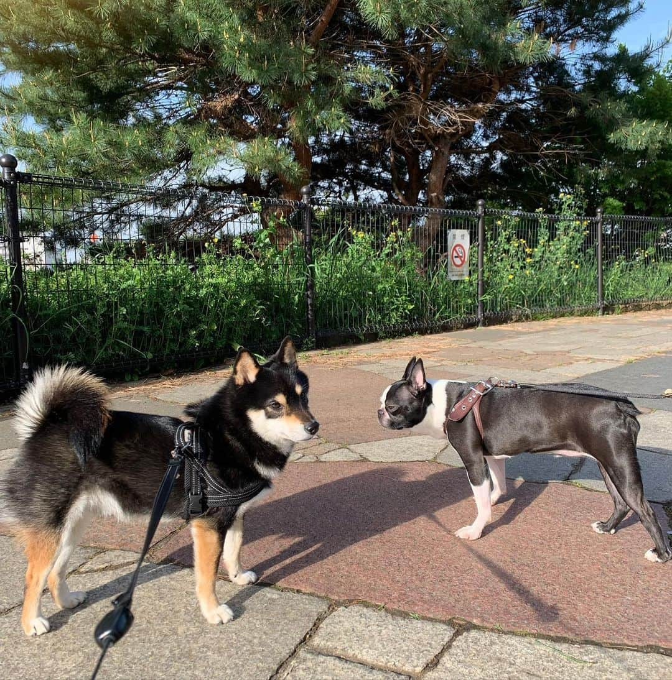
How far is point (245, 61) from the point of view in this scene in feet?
29.1

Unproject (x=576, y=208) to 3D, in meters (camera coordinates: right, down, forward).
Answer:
(5.89, -3.23, 14.71)

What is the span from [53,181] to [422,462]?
4.54 meters

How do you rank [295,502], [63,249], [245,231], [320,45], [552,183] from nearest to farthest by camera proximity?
[295,502]
[63,249]
[245,231]
[320,45]
[552,183]

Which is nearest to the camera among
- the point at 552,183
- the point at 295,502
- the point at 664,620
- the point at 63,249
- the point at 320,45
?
the point at 664,620

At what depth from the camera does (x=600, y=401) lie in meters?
2.77

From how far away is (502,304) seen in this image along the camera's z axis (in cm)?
1170

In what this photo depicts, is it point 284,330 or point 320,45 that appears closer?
point 284,330

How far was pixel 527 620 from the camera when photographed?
2.18 m

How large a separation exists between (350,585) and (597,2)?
13.7 metres

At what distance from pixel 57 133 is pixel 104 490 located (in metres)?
10.1

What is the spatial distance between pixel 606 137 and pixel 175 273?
1144 cm

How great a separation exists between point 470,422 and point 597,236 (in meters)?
11.8

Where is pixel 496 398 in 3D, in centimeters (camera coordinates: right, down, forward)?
(82, 30, 308)

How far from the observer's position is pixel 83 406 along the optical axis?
2289mm

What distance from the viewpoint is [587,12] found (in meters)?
12.4

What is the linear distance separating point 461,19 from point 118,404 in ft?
26.6

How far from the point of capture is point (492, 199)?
17516 millimetres

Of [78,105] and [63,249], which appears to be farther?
[78,105]

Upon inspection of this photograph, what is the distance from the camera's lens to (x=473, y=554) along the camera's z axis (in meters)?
2.74

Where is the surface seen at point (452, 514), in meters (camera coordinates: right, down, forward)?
(0.62, 0.93, 3.18)

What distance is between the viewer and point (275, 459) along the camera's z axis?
2627mm

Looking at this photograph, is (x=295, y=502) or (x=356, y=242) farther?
(x=356, y=242)
